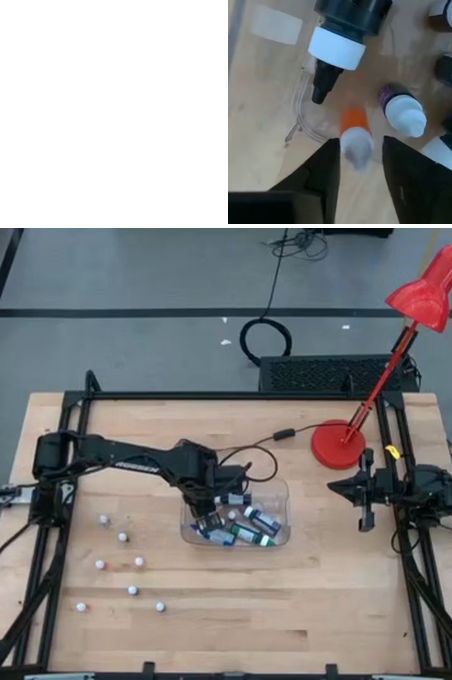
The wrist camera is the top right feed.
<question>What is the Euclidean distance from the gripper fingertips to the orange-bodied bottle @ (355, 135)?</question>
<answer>0.4 cm, roughly.</answer>
